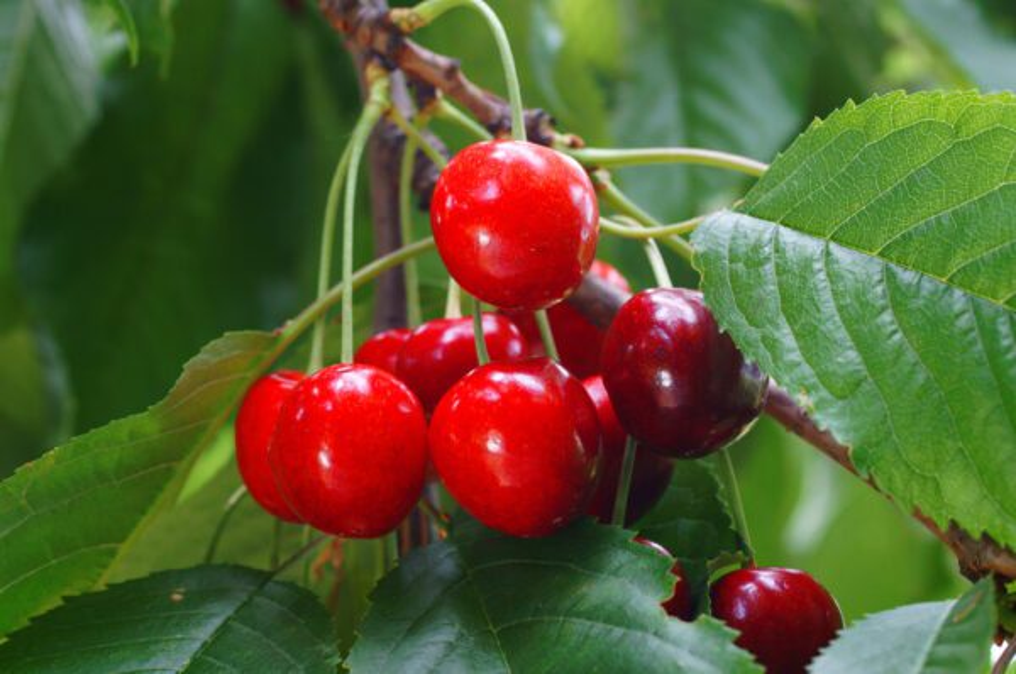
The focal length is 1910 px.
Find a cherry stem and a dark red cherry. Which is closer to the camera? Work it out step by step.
Cherry stem: at (349, 202), depth ≈ 25.7 cm
Dark red cherry: at (517, 446), depth ≈ 23.0 cm
Compare the depths: 23.0 < 25.7
Closer to the camera: dark red cherry
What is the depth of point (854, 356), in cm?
22.3
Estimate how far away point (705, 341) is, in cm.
23.7
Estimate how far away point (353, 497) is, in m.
0.23
